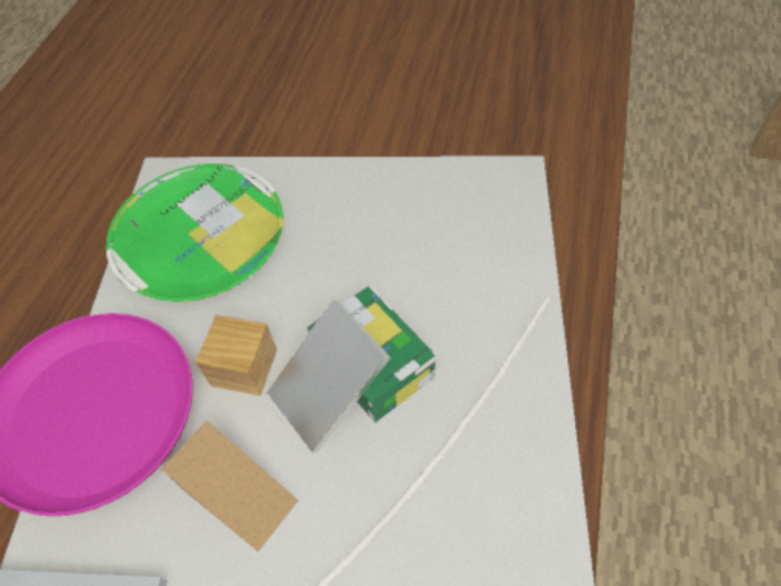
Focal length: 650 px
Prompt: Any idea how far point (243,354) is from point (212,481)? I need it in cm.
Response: 9.8

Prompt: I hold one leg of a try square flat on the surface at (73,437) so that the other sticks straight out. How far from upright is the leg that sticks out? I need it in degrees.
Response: 0

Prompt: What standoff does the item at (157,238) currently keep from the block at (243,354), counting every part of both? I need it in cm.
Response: 4.4

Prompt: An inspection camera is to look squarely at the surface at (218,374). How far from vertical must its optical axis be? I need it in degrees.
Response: 90

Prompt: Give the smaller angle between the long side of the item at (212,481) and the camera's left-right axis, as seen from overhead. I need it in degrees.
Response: 36

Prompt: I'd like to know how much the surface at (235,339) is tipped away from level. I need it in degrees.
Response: 0

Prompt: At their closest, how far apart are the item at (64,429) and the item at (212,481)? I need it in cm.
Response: 1.6

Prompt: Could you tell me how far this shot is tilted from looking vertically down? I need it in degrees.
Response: 34

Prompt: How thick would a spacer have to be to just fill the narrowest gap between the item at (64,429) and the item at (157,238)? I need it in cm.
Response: 2.6

